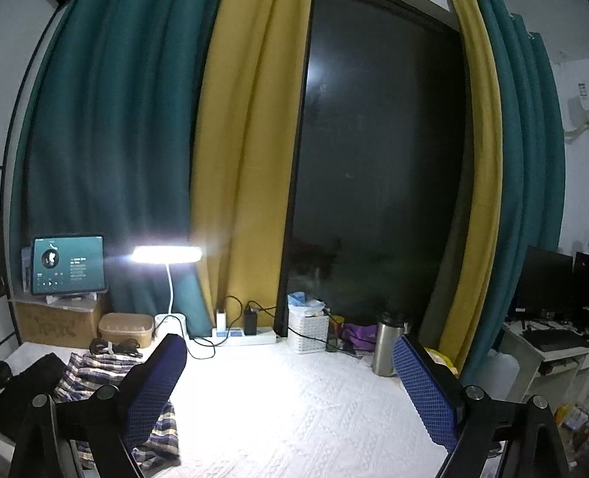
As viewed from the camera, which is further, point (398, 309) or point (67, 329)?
point (398, 309)

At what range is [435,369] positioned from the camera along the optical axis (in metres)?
0.08

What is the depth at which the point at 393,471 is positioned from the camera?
0.29m

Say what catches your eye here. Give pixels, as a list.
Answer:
- dark garment [31, 381]

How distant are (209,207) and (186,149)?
14.3 cm

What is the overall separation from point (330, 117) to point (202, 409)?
799mm

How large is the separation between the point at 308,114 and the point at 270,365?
26.77 inches

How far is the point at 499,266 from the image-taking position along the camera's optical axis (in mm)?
718

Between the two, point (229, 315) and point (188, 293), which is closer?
point (188, 293)

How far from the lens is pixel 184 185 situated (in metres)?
0.54

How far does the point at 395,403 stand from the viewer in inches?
18.57

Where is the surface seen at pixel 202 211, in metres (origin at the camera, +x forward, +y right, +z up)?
(0.565, -0.202, 0.063)

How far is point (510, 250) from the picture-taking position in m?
0.69

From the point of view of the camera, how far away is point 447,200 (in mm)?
837

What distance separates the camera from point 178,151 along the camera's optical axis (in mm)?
514

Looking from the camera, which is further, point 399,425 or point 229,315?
point 229,315

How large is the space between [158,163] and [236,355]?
1.677 ft

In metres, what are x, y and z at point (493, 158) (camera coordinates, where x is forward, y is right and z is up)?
(0.635, 0.620, 0.270)
